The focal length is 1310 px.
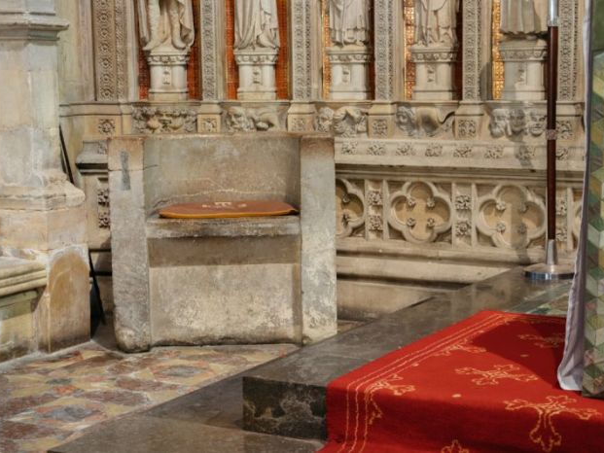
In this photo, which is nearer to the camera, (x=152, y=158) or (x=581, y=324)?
(x=581, y=324)

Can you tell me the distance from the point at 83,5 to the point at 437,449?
5.44 m

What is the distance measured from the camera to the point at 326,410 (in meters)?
4.32

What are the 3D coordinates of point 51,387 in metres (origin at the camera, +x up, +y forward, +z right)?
(-0.80, 6.56, -1.25)

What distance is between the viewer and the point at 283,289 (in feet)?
23.8

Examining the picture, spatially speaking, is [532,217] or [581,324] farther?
[532,217]

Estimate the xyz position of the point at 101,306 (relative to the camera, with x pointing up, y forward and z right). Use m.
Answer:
(-0.51, 8.32, -1.27)

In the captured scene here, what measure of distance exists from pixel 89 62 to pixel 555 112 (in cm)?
337

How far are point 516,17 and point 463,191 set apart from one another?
1067 millimetres

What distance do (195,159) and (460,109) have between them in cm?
159

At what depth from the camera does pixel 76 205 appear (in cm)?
753

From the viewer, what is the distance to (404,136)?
8.00 meters

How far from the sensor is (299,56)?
8.31 meters

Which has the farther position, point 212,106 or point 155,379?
point 212,106

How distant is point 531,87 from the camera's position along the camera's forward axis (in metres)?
7.46

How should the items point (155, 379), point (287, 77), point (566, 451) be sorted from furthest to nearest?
point (287, 77), point (155, 379), point (566, 451)

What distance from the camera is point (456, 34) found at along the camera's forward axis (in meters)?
7.85

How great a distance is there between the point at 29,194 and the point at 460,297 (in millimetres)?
2636

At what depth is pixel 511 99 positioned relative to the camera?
7534 mm

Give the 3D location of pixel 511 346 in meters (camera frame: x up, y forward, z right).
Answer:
(-0.43, 4.71, 0.75)

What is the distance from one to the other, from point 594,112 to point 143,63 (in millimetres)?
5379

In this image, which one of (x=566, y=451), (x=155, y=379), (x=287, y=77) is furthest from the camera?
(x=287, y=77)

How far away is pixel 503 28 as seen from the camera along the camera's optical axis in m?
7.43
